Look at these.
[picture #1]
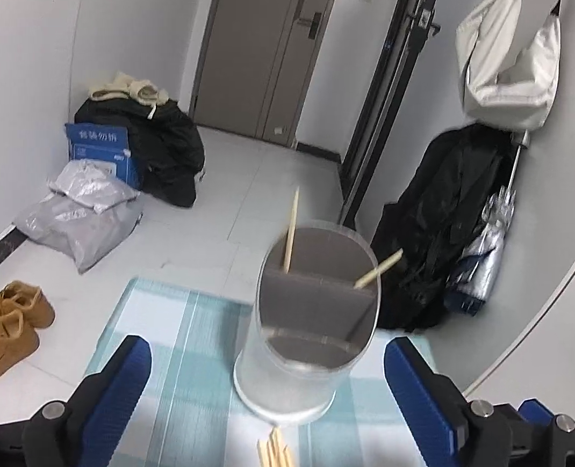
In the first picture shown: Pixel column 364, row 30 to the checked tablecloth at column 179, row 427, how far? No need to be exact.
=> 2.50 m
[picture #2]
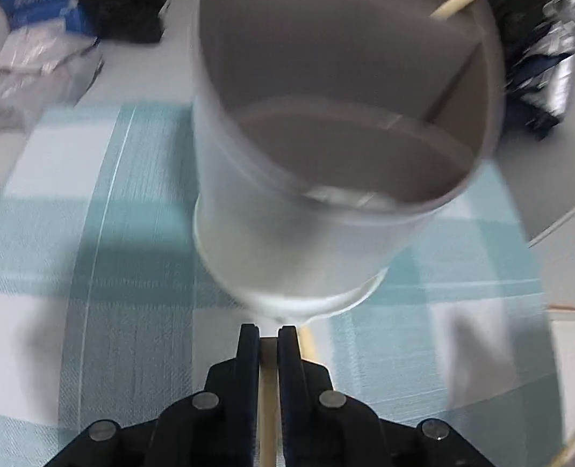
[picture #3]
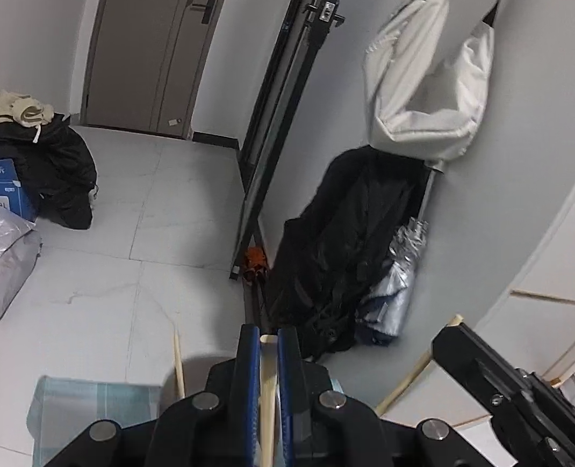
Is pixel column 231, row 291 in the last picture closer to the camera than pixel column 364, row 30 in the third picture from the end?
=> Yes
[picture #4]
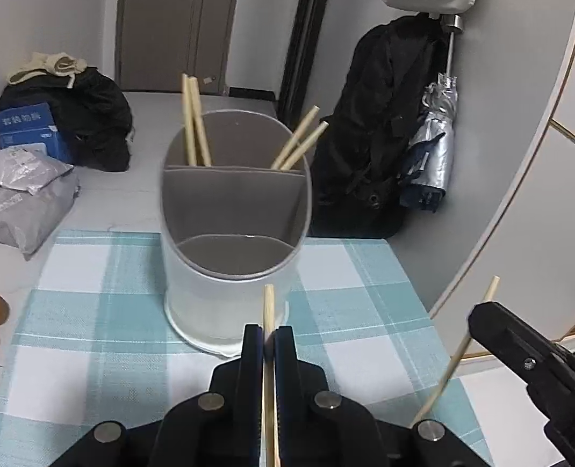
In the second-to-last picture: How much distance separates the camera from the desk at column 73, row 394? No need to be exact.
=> 0.32 m
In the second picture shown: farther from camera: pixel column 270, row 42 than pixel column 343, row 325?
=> No
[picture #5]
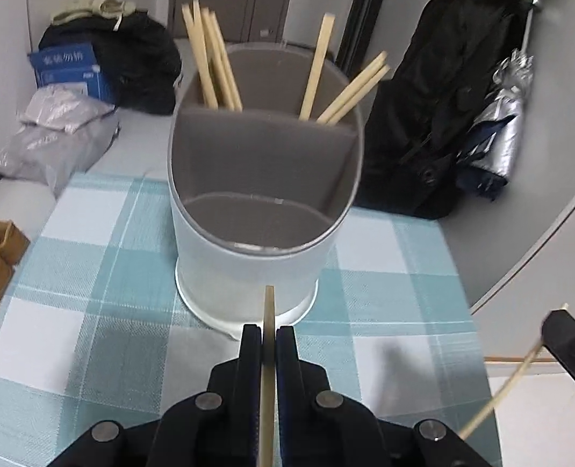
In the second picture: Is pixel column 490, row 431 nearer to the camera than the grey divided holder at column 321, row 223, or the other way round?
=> The grey divided holder at column 321, row 223
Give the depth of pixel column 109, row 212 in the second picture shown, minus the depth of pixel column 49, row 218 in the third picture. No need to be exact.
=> -0.96 m
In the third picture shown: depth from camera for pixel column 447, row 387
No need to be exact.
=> 0.50 m
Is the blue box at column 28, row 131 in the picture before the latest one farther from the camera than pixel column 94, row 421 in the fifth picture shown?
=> Yes
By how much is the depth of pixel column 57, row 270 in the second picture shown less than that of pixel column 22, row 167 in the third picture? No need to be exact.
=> 0.68 m
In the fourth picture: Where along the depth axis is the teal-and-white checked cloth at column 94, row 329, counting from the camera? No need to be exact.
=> 0.26 m
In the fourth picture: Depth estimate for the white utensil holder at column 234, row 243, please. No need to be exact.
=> 0.23 m
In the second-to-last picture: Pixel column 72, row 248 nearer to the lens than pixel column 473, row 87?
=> Yes
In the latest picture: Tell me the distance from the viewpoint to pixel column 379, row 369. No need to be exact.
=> 0.24 m
